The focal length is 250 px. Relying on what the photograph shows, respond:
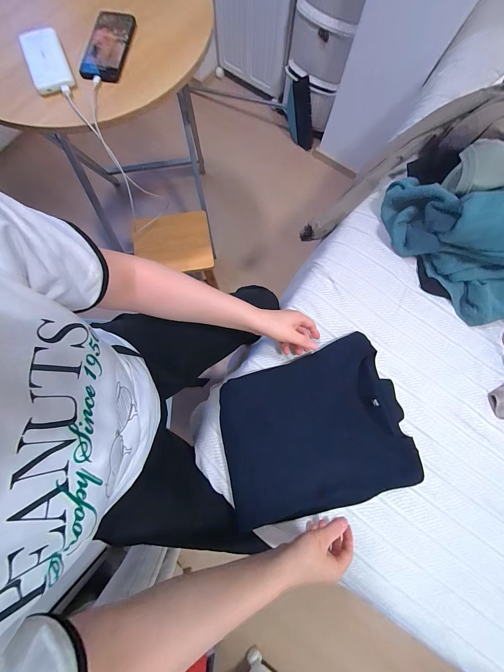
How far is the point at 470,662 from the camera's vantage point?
451 millimetres

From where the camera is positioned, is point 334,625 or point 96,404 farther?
point 334,625

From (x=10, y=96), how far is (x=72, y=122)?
0.129 m

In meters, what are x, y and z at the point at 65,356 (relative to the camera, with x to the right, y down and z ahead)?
(-0.175, 0.019, 0.239)

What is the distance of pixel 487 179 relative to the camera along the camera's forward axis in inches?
18.67

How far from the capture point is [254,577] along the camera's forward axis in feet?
1.162

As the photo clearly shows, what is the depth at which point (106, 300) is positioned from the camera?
0.374 meters

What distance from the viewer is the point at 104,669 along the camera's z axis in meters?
0.260

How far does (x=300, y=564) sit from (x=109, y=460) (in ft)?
1.030

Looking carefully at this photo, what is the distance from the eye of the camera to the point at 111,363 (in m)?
0.290

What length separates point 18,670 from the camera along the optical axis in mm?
194

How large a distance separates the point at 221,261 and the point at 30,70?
841mm

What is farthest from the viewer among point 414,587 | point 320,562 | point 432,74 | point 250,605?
point 432,74

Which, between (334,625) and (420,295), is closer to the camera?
(420,295)

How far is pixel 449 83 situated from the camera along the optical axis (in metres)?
0.758

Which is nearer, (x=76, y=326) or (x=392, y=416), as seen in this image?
(x=76, y=326)

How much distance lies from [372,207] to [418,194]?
113mm

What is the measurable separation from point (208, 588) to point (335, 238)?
710 mm

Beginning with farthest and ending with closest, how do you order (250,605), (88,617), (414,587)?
(414,587) > (250,605) > (88,617)

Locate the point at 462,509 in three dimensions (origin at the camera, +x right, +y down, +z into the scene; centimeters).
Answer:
(41.0, 33.9, 49.4)

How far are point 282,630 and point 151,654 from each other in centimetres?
103.8

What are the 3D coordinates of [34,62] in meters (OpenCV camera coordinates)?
(-0.430, -0.541, 0.507)

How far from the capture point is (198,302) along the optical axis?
424 millimetres
